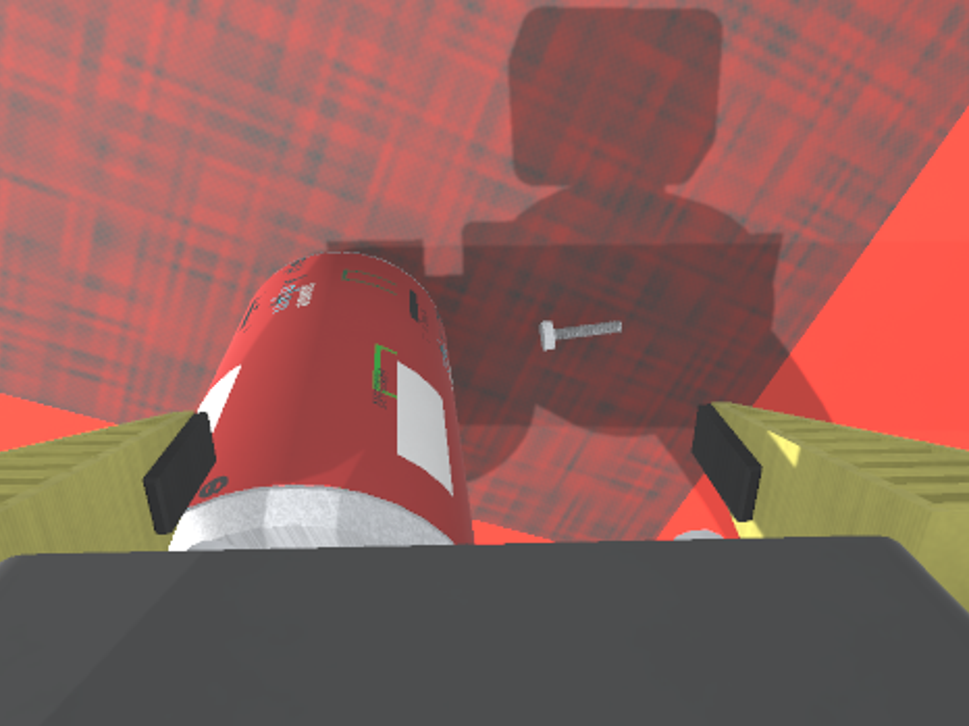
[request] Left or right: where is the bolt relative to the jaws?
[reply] right
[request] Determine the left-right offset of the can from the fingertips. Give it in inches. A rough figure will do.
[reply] left 1 in
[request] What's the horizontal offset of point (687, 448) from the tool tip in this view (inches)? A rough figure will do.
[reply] right 4 in
